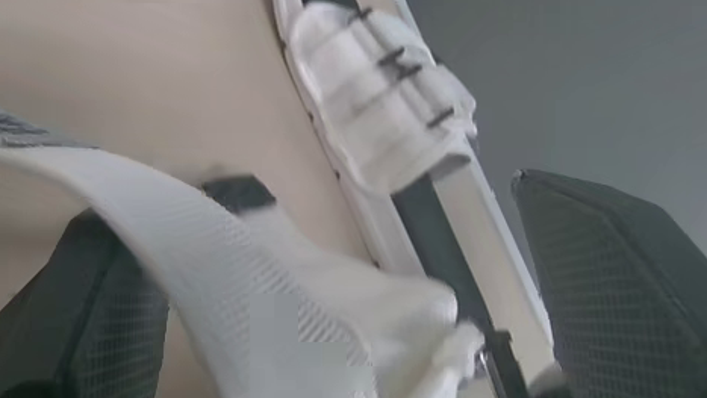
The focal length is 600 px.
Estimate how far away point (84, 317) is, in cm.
6.3
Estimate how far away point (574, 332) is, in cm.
8.2
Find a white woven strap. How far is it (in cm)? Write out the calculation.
Pixel: (394, 112)
Edges: (318, 3), (435, 170)
Size in pixels = √((435 - 318)² + (170 - 3)²) = 204 px
True size ≈ 10.7 cm
Depth = focal length · true size / size in pixels = 600 · 10.7 / 204 = 31.5 cm
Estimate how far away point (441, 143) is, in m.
0.298
